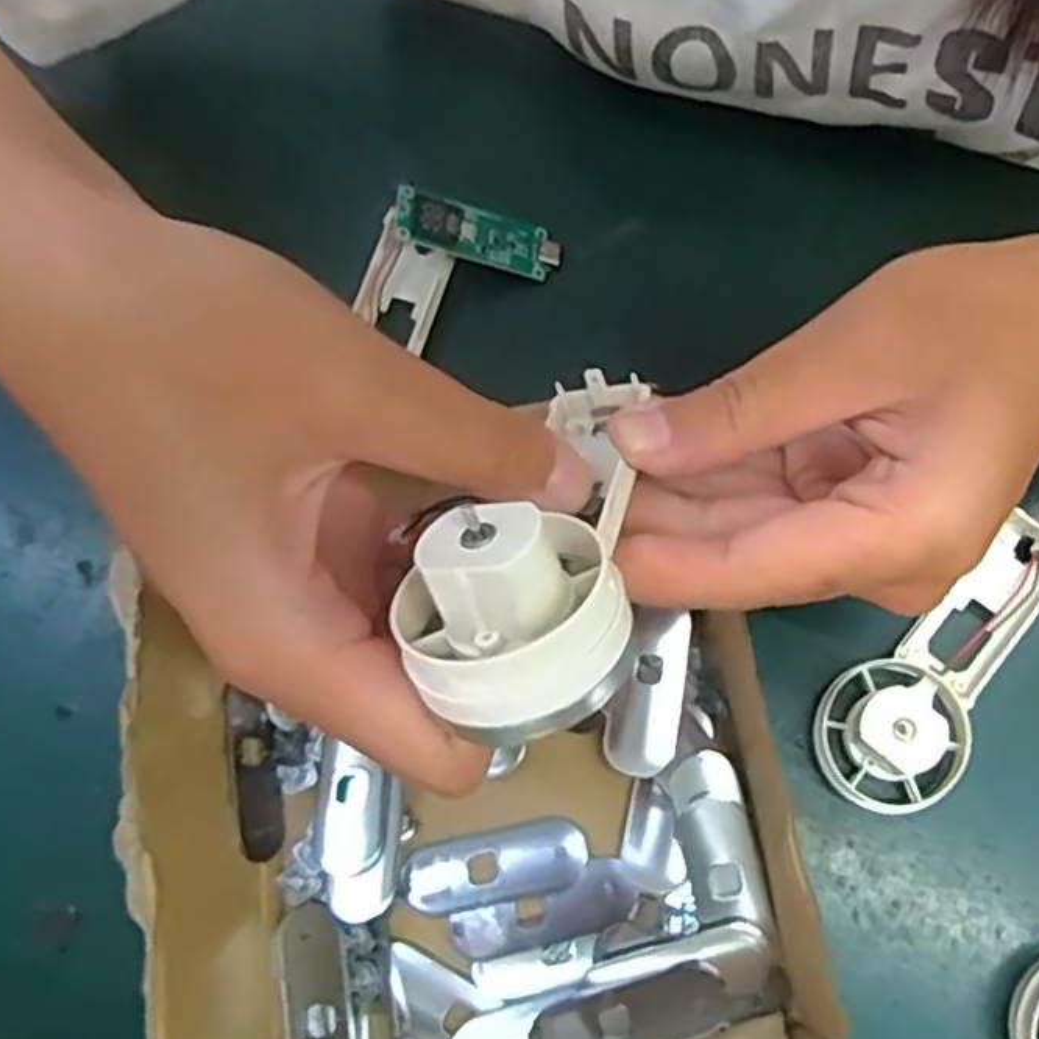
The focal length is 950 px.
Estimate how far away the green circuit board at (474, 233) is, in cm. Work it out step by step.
Edges: (390, 209), (559, 261)
Actual span ~ 5.6 cm
Span in pixels = sqrt((559 - 390)**2 + (261 - 209)**2) = 177 px
Distance from the camera = focal length * actual span / span in pixels = 950 * 5.6 / 177 = 30.1 cm
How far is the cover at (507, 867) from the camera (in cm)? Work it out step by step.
Edges: (403, 885), (588, 848)
Actual span ~ 5.0 cm
Span in pixels = sqrt((588 - 403)**2 + (885 - 848)**2) = 189 px
Distance from the camera = focal length * actual span / span in pixels = 950 * 5.0 / 189 = 25.1 cm
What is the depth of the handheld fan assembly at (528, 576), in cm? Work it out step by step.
Edges: (559, 389), (533, 740)
Actual span ~ 6.8 cm
Span in pixels = sqrt((559 - 533)**2 + (740 - 389)**2) = 352 px
Distance from the camera = focal length * actual span / span in pixels = 950 * 6.8 / 352 = 18.4 cm
